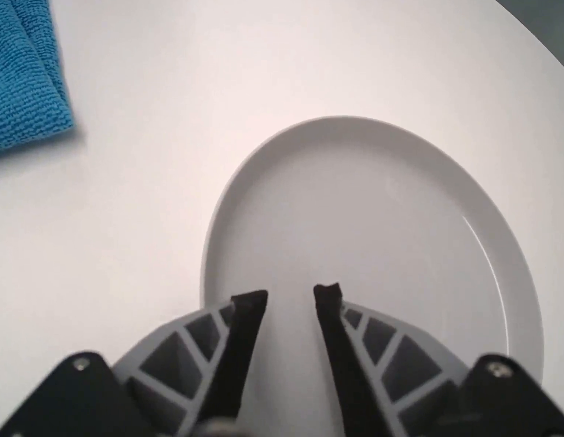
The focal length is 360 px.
Find the depth of the light-grey plate @ (383, 233). Round it. Answer "not visible" if you can't see it.
0.19 m

Along the viewing direction, how far away is the spot at (218, 39)? Round it.
0.20 m

What depth would a depth sensor at the camera report for the spot at (49, 125)? Round it.
0.13 m

